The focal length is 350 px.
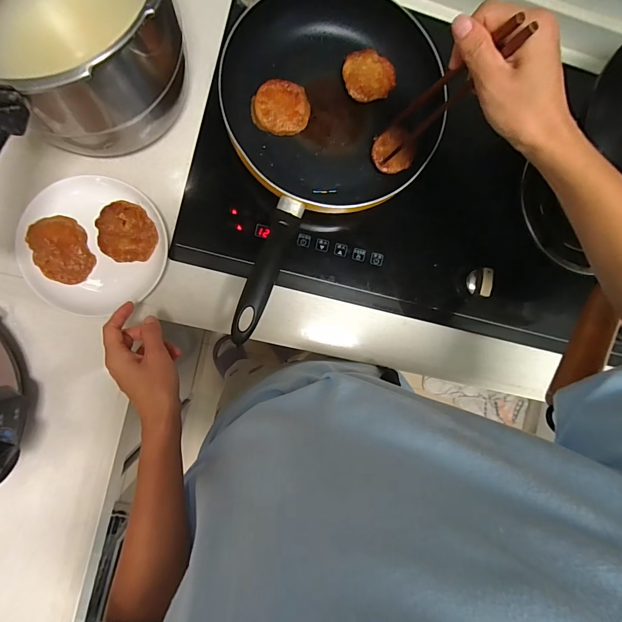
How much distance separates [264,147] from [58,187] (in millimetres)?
260

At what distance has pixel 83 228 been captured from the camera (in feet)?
1.484

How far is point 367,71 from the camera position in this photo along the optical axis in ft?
1.561

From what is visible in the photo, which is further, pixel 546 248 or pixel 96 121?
pixel 546 248

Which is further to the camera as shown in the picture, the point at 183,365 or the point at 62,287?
the point at 183,365

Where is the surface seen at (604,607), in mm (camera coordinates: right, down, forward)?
(112, 113, 135)

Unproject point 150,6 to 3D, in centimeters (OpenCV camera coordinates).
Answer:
(-13.7, -26.1, 30.4)

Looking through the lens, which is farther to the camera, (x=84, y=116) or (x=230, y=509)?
(x=84, y=116)

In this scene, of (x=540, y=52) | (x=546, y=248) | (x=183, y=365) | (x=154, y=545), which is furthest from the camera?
(x=183, y=365)

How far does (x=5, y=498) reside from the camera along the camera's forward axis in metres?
0.443

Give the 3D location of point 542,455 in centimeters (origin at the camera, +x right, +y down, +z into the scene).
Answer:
(14.1, 8.8, 21.6)

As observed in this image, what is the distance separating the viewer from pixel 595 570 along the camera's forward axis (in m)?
0.147

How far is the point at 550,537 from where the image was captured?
0.166m

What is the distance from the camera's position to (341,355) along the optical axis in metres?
0.506

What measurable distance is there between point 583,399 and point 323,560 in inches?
8.59

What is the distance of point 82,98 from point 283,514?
44.8 cm

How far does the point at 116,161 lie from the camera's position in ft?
1.537

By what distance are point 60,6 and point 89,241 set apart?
27.2cm

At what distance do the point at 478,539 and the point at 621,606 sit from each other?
5.3cm

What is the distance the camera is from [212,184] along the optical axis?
48.0 cm

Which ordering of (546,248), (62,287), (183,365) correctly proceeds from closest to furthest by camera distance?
(62,287) → (546,248) → (183,365)

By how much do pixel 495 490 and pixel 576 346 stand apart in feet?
0.719

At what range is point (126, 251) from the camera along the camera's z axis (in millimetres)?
448
